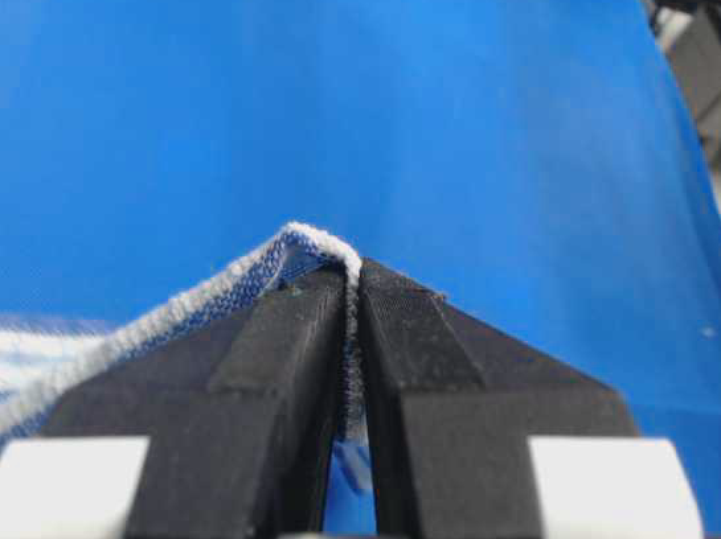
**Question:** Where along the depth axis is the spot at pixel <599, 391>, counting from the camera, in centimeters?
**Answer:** About 8.8 centimeters.

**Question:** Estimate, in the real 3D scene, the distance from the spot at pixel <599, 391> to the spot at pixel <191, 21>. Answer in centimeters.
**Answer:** About 33.4 centimeters.

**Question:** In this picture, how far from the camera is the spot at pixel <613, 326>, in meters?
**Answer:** About 0.357 meters.

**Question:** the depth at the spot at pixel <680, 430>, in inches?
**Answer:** About 13.3 inches.

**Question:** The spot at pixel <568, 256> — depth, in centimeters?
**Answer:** About 37.3 centimeters.

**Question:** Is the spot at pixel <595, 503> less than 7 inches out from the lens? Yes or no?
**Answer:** Yes.

